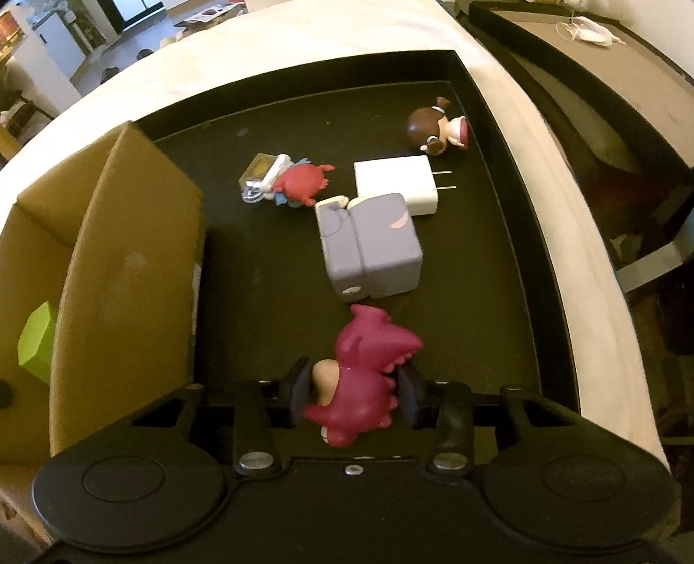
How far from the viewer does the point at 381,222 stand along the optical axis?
0.480ft

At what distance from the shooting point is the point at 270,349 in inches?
6.84

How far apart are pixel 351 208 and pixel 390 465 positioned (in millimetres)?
119

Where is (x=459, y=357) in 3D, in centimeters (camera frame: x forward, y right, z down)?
(15.7, 5.7, 3.8)

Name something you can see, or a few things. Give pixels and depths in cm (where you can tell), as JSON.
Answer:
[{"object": "dark side table", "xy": [610, 84]}, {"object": "box", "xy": [125, 278], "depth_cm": 11.8}, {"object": "black tray", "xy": [513, 243], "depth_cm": 17.3}, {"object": "grey-purple cube toy", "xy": [372, 247], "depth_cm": 14.3}, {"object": "red crab toy", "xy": [297, 183], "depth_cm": 18.4}, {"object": "white charger", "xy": [396, 186]}]

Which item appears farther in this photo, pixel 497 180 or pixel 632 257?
pixel 632 257

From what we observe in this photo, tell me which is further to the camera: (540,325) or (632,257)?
(632,257)

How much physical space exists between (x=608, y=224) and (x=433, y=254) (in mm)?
392

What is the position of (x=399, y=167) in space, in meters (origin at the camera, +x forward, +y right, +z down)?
(0.183, 0.030, -0.067)

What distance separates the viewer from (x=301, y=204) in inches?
7.86

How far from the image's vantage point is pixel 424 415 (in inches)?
3.47

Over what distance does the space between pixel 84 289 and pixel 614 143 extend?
38.9 cm

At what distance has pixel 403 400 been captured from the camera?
0.109 m

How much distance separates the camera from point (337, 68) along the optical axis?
0.226 meters

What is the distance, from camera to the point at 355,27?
0.283 metres

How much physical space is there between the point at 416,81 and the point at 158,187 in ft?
0.703

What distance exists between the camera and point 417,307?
0.170m

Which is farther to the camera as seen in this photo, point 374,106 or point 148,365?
point 374,106
